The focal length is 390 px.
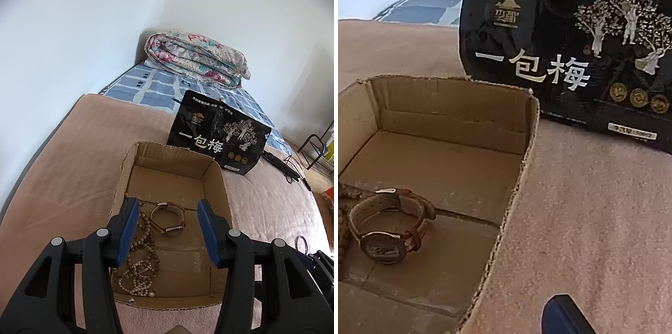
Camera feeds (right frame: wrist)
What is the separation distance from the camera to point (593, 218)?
11.66 inches

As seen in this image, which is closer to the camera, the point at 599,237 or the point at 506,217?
the point at 506,217

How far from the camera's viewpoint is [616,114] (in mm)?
346

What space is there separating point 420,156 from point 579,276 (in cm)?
17.3

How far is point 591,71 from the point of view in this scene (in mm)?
344

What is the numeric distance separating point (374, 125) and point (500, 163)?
132mm

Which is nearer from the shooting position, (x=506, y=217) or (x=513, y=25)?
(x=506, y=217)

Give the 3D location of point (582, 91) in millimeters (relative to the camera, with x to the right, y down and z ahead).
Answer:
(73, -68, 352)

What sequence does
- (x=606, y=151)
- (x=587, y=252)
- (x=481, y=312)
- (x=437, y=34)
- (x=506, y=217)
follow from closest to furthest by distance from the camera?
1. (x=506, y=217)
2. (x=481, y=312)
3. (x=587, y=252)
4. (x=606, y=151)
5. (x=437, y=34)

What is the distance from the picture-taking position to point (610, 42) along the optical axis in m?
0.326

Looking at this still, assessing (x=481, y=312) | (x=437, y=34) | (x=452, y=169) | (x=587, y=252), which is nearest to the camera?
(x=481, y=312)

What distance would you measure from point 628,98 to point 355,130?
0.821ft

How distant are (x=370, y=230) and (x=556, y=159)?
0.169 metres

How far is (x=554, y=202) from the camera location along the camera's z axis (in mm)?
308

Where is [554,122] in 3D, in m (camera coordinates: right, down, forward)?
(0.050, -0.044, 0.385)

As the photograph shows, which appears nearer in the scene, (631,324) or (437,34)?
(631,324)

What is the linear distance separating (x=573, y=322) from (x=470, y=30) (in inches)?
12.58

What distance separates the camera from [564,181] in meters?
0.324

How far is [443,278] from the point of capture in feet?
0.826

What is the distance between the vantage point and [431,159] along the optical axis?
13.28 inches

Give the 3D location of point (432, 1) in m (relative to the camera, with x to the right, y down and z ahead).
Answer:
(-0.127, -0.323, 0.702)

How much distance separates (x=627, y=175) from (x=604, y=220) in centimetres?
5.7

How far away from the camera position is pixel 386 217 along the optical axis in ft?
0.948
